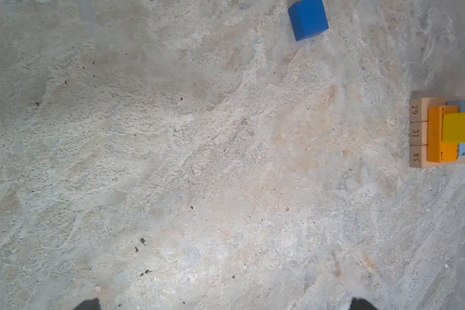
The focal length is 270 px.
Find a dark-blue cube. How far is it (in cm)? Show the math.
Location: (306, 11)
Opposite edges: (291, 22), (325, 13)
Apparent size = √((325 - 291)² + (22 - 13)²) = 35 px
True size ≈ 3.3 cm
Depth = focal length × true size / apparent size = 270 × 3.3 / 35 = 25.5 cm
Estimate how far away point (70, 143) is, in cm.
21.2
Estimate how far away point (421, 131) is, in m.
0.305
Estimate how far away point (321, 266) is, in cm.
29.1
